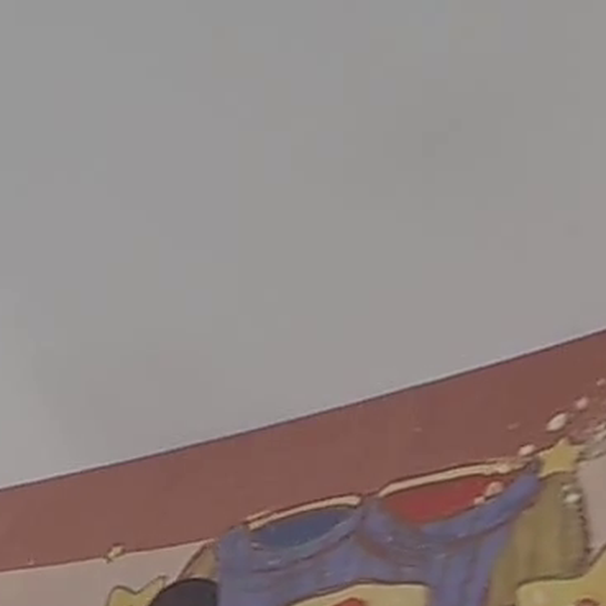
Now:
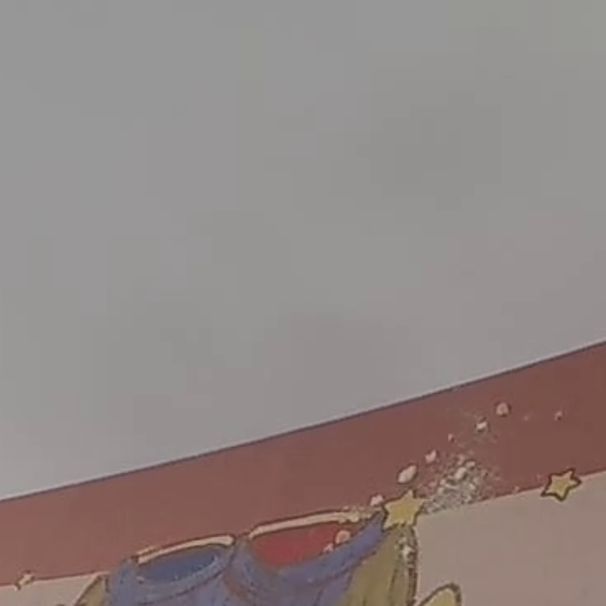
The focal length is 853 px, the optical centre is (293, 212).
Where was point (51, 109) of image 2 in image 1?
[170, 37]
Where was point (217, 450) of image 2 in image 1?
[326, 411]
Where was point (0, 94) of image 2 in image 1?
[113, 23]
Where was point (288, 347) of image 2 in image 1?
[415, 294]
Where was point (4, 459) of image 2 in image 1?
[83, 428]
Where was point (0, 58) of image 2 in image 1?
out of view
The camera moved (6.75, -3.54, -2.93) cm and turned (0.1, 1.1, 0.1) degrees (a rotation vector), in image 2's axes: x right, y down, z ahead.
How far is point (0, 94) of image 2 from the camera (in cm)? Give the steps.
Match in image 1: (113, 23)
Lens distortion: too large to triangulate
Depth by eye ≈ 51.3 cm
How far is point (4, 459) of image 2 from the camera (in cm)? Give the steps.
Match in image 1: (83, 428)
Lens distortion: too large to triangulate
Depth by eye ≈ 72.3 cm
